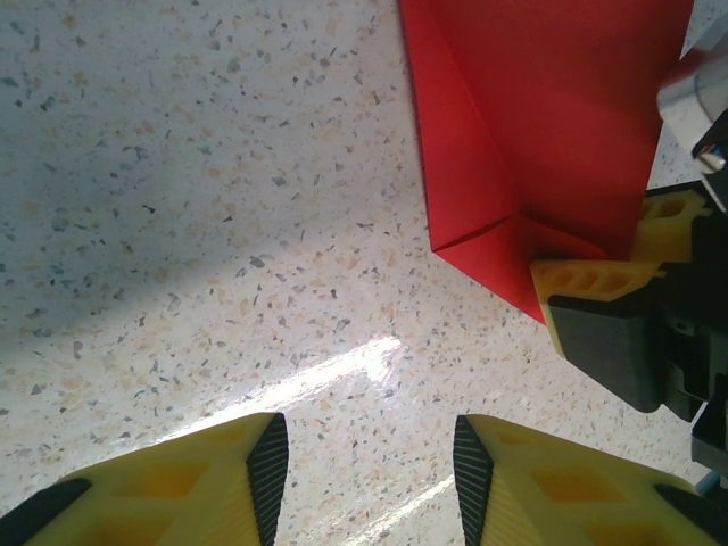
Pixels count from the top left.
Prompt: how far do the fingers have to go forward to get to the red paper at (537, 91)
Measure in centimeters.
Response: 8.5 centimetres

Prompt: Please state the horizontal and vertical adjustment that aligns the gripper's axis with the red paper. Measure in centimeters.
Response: right by 5.2 centimetres, up by 6.0 centimetres

